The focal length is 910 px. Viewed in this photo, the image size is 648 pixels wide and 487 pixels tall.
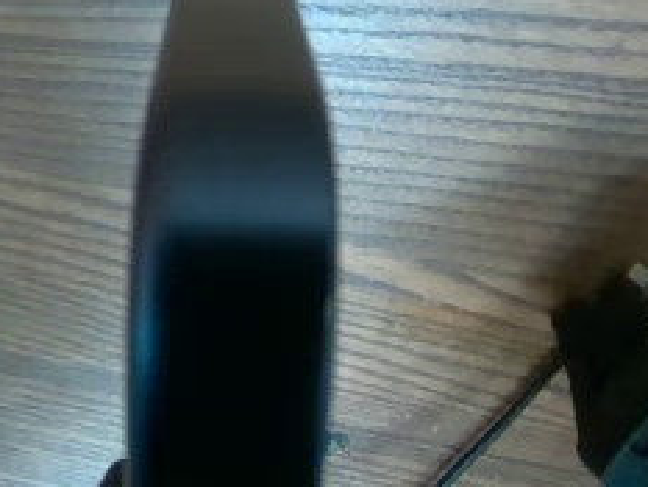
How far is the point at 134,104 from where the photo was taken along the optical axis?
1.099 ft

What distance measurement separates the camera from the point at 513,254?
1.251 feet

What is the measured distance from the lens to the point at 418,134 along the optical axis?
0.362 meters

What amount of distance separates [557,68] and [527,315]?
0.328ft

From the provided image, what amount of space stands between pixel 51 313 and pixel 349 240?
0.121 metres

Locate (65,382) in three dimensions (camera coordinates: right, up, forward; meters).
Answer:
(-0.103, -0.055, 0.351)

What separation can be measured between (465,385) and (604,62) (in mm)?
140

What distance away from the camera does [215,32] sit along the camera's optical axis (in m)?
0.070

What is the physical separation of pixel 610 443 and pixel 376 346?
0.357 feet

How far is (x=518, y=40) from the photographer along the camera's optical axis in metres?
0.363

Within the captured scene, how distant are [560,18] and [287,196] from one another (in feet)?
1.103

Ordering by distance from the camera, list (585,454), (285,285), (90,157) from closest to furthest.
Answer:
(285,285) < (585,454) < (90,157)

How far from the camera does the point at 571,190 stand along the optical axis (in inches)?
15.00

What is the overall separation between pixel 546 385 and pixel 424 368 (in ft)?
0.173

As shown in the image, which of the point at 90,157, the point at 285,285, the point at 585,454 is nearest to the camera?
the point at 285,285

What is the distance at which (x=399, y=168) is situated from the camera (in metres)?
0.363

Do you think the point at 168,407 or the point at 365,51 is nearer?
the point at 168,407

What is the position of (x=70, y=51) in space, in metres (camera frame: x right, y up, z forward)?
(-0.095, 0.072, 0.326)

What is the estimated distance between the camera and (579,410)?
0.333 m

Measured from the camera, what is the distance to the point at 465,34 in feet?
1.176

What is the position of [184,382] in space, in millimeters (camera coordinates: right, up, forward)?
(-8, -8, 54)

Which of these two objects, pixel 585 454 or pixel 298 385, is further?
pixel 585 454

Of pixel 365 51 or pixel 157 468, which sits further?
pixel 365 51
